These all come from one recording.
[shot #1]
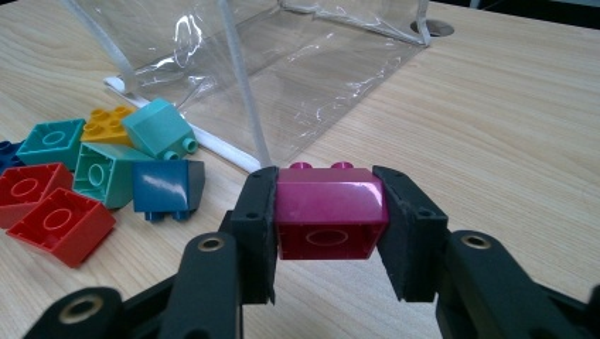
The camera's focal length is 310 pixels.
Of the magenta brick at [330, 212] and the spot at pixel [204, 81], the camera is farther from the spot at pixel [204, 81].
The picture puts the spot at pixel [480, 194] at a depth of 18.9 cm.
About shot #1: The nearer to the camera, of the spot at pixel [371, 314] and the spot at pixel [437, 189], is the spot at pixel [371, 314].
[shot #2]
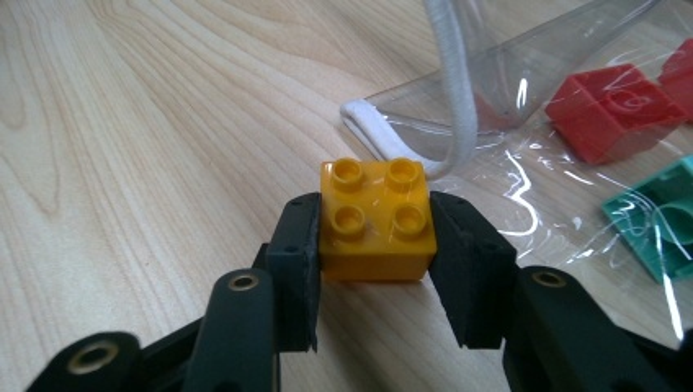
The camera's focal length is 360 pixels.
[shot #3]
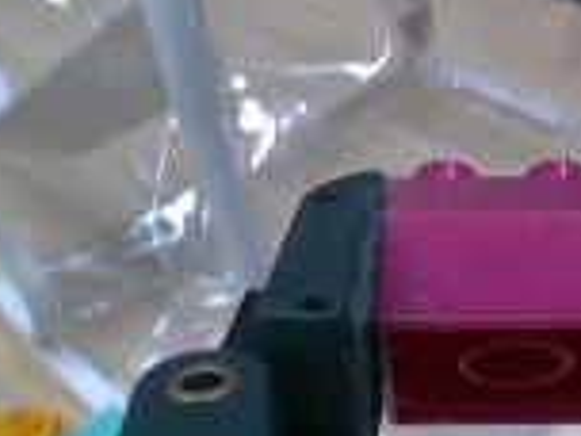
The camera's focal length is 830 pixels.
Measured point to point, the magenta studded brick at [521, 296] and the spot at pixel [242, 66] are 39.3 cm apart.
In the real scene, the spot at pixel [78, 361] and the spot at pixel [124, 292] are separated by 3.3 cm, point to point.
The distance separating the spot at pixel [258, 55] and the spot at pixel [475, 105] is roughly 13.0 cm.
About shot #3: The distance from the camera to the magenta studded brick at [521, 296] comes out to 8.2 cm.
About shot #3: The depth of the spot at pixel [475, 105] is 41.7 cm.
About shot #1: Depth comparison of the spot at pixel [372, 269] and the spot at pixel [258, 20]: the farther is the spot at pixel [258, 20].
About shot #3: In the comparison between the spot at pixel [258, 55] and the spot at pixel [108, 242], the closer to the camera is the spot at pixel [108, 242].
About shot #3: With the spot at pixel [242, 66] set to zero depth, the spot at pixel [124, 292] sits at -12.3 cm.
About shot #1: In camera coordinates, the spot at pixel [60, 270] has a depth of 16.1 cm.
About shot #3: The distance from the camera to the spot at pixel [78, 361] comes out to 31.8 cm.
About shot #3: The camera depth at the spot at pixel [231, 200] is 17.8 cm.
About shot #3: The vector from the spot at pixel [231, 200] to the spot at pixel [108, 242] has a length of 18.0 cm.
